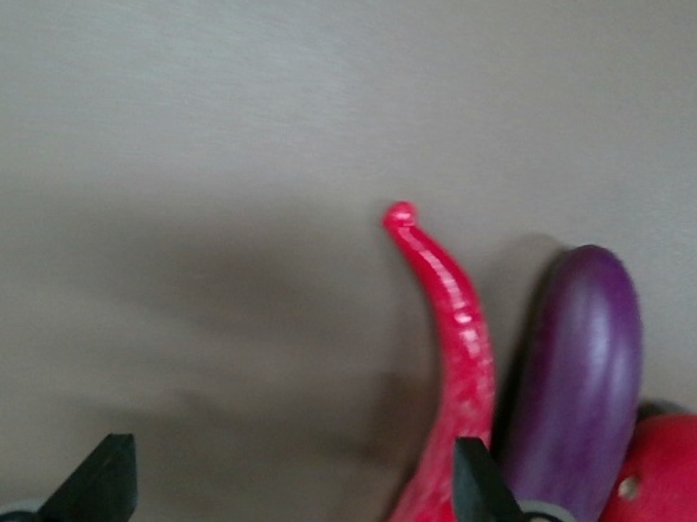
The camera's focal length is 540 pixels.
Which half, top or bottom, does the eggplant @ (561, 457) occupy after the frame is given a three-quarter turn clockwise? top
One statement says the eggplant is right of the image centre; another says it is left. Which should be rejected, the first or the second? the second
